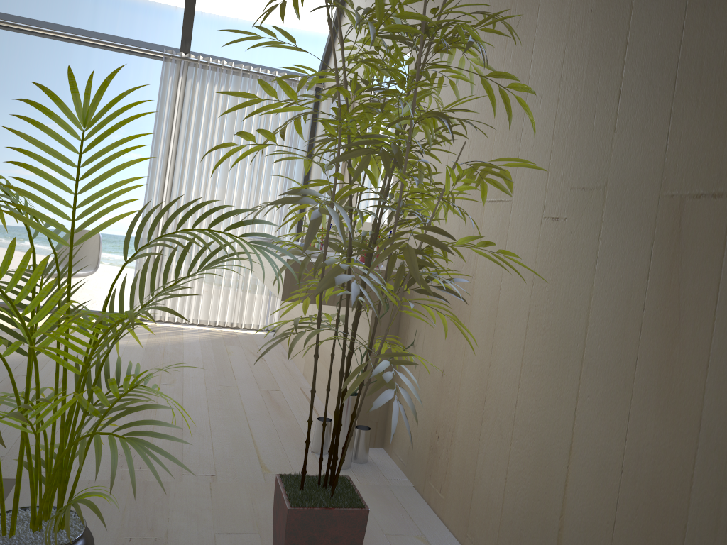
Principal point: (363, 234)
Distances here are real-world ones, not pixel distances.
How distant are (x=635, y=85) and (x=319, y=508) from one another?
124 centimetres

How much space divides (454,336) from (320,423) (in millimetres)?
738

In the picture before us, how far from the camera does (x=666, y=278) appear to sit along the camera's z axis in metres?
1.29

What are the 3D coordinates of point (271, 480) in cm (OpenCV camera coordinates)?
(-33, 88, 225)

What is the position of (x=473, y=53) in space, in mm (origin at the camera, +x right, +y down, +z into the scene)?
(287, -475, 1645)

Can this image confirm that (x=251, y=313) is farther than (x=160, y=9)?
No

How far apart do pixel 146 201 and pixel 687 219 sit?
425 cm

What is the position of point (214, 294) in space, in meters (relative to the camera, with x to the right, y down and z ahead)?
(-1.19, 0.48, 4.98)

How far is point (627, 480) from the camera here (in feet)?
4.34

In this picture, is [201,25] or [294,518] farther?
[201,25]

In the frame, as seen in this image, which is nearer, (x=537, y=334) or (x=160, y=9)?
(x=537, y=334)

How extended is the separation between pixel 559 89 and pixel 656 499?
1071 mm

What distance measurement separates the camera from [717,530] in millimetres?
1101

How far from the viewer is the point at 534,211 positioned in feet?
5.93

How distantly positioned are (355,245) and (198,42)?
47.4 ft

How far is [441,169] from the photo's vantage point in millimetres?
2524

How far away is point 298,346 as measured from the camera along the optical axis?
4.11 metres

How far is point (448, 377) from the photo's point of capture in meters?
2.22

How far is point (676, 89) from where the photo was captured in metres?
1.33

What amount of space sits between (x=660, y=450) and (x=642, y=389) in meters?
0.13

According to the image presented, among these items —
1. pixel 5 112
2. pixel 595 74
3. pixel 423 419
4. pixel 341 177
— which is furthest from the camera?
pixel 5 112

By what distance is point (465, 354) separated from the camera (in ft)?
6.93

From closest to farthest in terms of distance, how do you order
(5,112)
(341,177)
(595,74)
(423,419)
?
(341,177)
(595,74)
(423,419)
(5,112)
